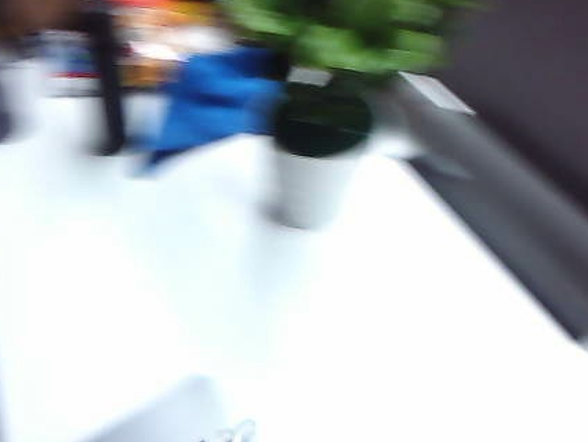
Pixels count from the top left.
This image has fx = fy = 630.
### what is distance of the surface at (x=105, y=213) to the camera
32.3 inches

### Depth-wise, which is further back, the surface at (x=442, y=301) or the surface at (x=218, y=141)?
the surface at (x=218, y=141)

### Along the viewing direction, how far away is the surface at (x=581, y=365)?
26.5 inches

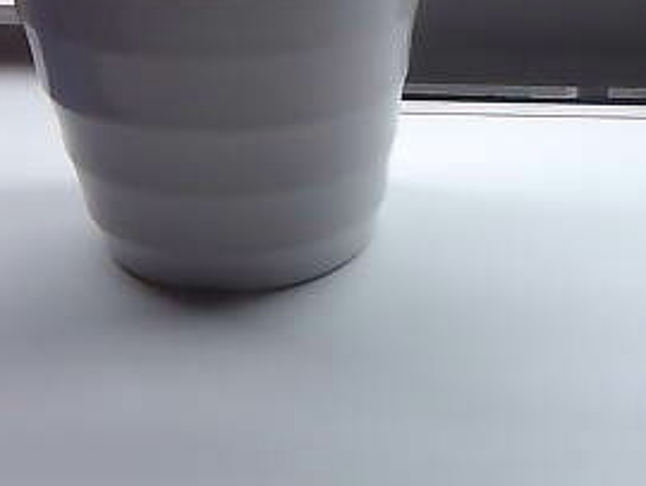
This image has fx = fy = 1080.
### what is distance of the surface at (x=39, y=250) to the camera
19.3 inches

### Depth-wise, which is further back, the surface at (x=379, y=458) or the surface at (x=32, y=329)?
the surface at (x=32, y=329)

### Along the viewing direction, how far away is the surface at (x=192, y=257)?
17.4 inches

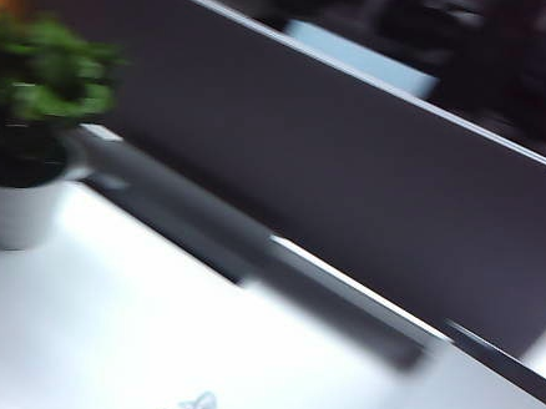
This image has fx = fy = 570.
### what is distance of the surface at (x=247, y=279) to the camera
36.3 inches

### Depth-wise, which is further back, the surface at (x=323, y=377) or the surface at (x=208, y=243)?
the surface at (x=208, y=243)

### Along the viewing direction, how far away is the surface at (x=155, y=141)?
40.9 inches

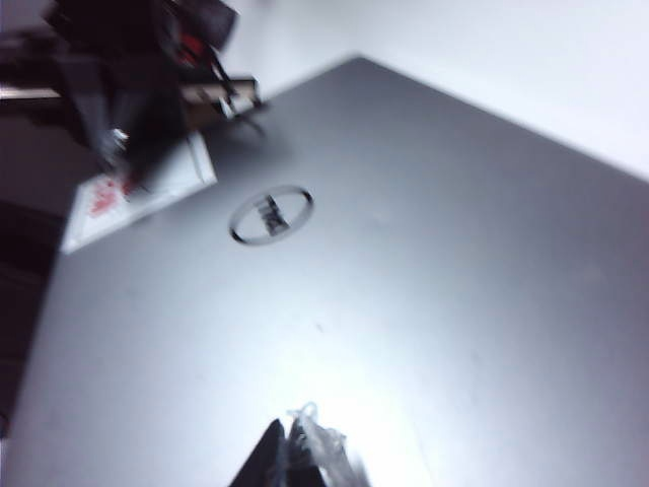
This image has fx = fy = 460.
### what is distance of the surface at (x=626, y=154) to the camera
7.1 inches

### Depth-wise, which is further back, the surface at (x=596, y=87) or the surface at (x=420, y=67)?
the surface at (x=420, y=67)

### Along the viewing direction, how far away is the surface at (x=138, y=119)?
10.8 inches

